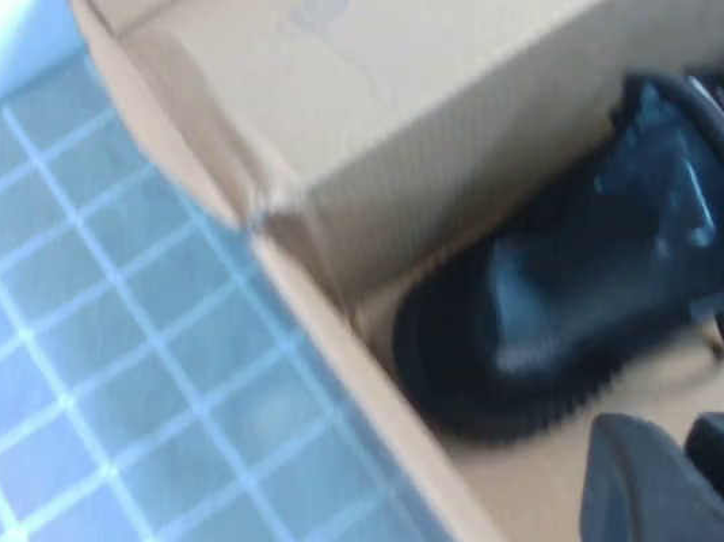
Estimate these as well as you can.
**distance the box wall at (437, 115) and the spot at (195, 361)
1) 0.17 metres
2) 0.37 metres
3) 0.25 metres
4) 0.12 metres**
1

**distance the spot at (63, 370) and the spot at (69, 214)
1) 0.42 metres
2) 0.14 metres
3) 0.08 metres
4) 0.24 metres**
3

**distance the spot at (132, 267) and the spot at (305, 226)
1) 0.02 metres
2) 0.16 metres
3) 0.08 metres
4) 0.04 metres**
2

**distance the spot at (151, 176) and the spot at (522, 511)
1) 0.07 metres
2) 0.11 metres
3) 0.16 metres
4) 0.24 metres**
4

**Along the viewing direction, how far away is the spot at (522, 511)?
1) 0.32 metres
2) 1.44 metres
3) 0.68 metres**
1

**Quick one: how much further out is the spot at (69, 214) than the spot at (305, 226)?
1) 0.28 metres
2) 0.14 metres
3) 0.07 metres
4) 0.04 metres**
2

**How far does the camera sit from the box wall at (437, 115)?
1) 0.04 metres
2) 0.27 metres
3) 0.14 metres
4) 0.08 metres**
2

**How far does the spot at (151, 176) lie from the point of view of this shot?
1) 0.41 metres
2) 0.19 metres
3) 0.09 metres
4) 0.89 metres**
1

